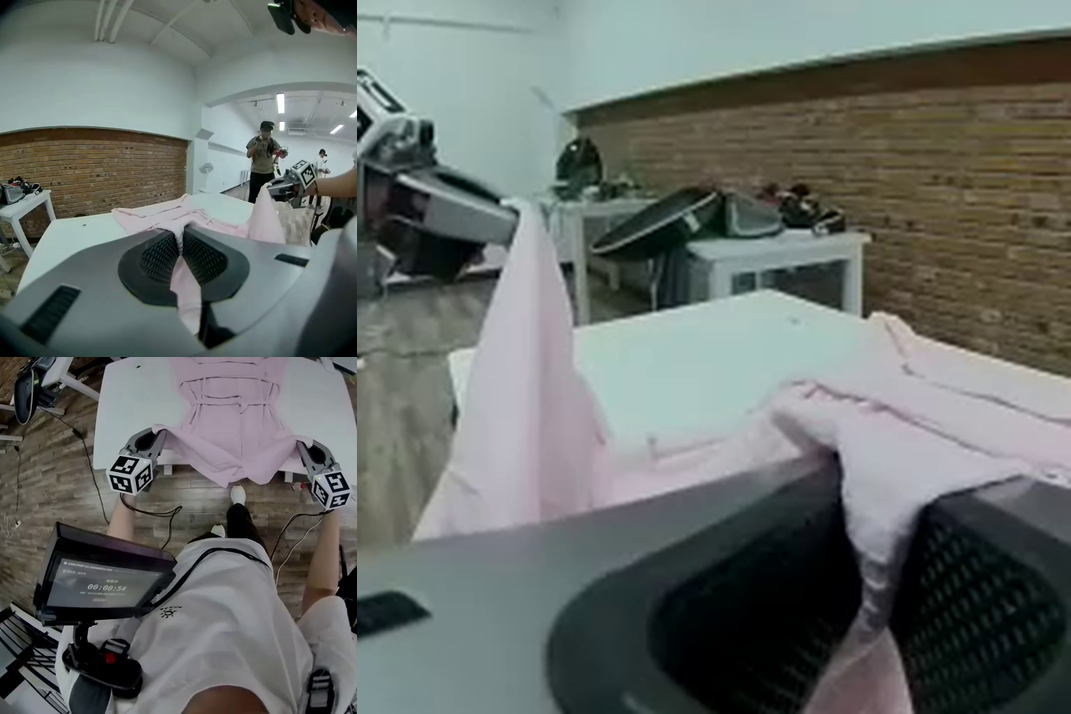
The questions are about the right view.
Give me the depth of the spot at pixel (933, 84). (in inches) Depth: 55.5 inches.
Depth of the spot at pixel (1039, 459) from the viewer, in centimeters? Maybe 39.5 centimeters.
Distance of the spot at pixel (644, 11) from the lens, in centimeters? Approximately 263.4 centimeters.
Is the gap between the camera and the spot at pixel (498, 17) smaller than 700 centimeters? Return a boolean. true
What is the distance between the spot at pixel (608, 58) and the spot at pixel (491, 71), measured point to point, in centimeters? Close to 128.1 centimeters.
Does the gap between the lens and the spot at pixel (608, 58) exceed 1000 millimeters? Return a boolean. true
